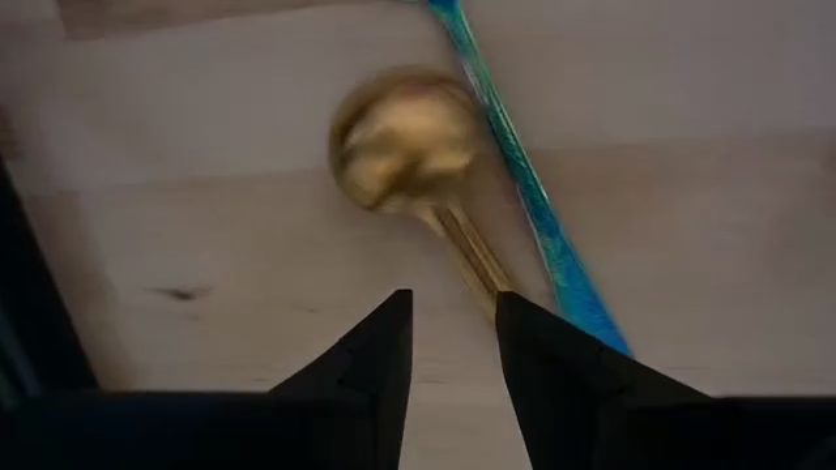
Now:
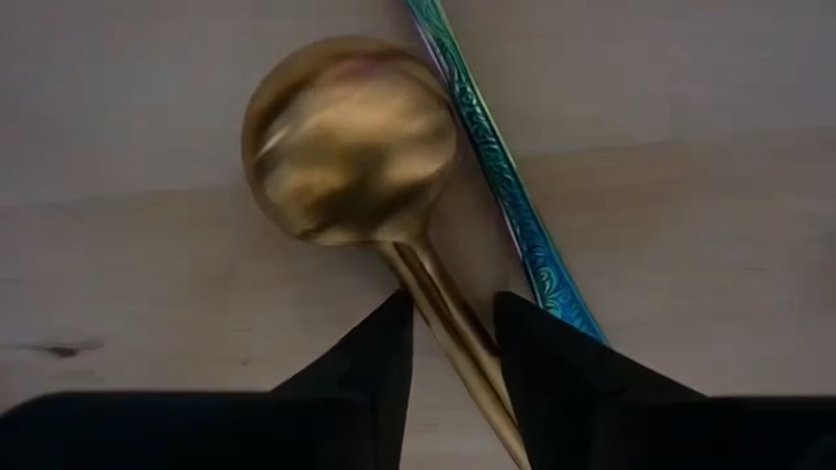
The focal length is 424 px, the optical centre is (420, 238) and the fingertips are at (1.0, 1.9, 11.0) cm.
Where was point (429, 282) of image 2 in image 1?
[459, 233]
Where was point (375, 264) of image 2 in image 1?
[420, 227]
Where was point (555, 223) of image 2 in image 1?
[562, 201]
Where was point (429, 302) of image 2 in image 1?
[459, 250]
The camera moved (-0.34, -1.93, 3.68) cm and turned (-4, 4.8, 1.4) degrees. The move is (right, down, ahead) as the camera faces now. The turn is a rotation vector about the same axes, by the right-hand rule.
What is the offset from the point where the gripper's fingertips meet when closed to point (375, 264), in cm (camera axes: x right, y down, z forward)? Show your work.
In image 1: (420, 227)
Lens distortion: small
Without the rotation = (420, 227) rotated by (4, -4.8, -1.4) degrees = (384, 198)
Parallax in y = 198 - 264 = -66 px
Pixels from centre = 198 - 238 = -40 px
Depth = (focal length * move down - pixels from centre * move ahead) / parallax = (424 * (-1.93) - (-40) * 3.68) / (-66) = (-818.32 - (-147.2)) / (-66) = -671.12 / (-66) = 10.2 cm
Right of the camera = (x - centre x) * depth / focal length = (375 - 420) * 10.2 / 424 = -1.1 cm
Down from the camera = (y - centre y) * depth / focal length = (264 - 238) * 10.2 / 424 = 0.6 cm
From the fingertips = (right, down, depth) - fingertips = (-1.1, 0.6, 10.2) - (1.0, 1.9, 11.0) = (-2.1, -1.3, -0.8) cm
Would closing now pinch that exact spot? maybe
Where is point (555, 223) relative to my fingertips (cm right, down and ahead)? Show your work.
In image 1: (562, 201)
Lens distortion: small
Without the rotation = (562, 201) rotated by (4, -4.8, -1.4) degrees = (523, 169)
Parallax in y = 169 - 223 = -54 px
Pixels from centre = 169 - 238 = -69 px
Depth = (focal length * move down - pixels from centre * move ahead) / parallax = (424 * (-1.93) - (-69) * 3.68) / (-54) = (-818.32 - (-253.92)) / (-54) = -564.4 / (-54) = 10.5 cm
Right of the camera = (x - centre x) * depth / focal length = (555 - 420) * 10.5 / 424 = 3.3 cm
Down from the camera = (y - centre y) * depth / focal length = (223 - 238) * 10.5 / 424 = -0.4 cm
From the fingertips = (right, down, depth) - fingertips = (3.3, -0.4, 10.5) - (1.0, 1.9, 11.0) = (2.3, -2.3, -0.5) cm
Would closing now pinch that exact spot? no
